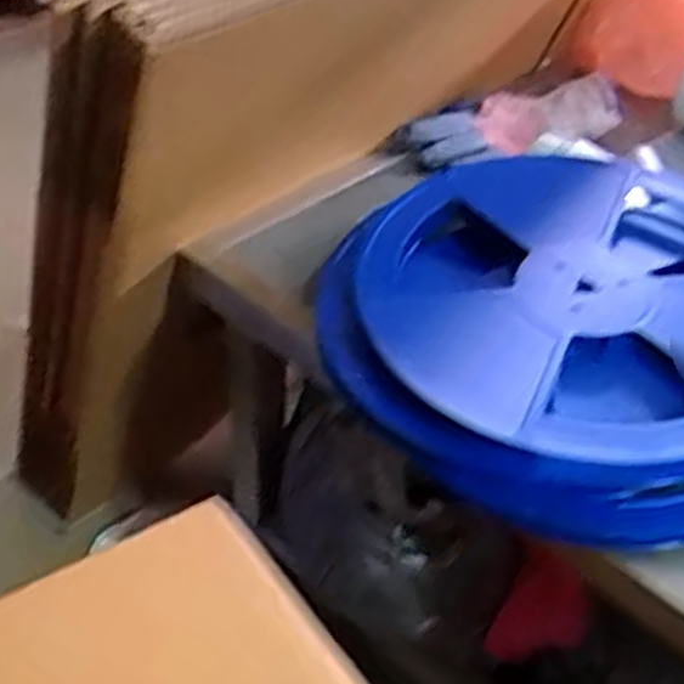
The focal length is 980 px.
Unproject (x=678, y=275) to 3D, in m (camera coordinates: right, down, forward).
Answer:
(0.241, -0.047, 0.700)

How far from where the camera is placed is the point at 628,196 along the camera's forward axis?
2.751 feet

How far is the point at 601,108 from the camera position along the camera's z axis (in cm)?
90.7

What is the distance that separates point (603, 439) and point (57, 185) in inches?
17.83

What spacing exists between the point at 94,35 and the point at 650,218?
17.28 inches

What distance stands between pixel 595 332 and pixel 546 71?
1.483 ft

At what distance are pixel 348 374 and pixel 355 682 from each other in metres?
0.262

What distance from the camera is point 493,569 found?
0.861 m

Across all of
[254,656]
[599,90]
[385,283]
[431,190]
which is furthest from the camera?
[599,90]

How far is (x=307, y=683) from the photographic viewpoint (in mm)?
435

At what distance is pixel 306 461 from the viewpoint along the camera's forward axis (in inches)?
33.62

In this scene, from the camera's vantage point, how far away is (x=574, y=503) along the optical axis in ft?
1.956

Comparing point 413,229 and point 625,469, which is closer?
point 625,469

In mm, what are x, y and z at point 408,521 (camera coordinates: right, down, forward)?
(52, 140, 755)

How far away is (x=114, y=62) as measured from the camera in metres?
0.629

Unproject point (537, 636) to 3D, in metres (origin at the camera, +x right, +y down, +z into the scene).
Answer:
(0.172, 0.258, 0.839)

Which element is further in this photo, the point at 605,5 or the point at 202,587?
the point at 605,5

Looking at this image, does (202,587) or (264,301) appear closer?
(202,587)

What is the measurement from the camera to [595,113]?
2.965 feet

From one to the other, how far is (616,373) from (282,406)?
0.344 m

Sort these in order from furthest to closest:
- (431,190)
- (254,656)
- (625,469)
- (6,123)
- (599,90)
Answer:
(6,123) → (599,90) → (431,190) → (625,469) → (254,656)

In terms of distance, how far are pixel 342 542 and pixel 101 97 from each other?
0.395 meters

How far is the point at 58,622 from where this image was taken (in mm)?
459
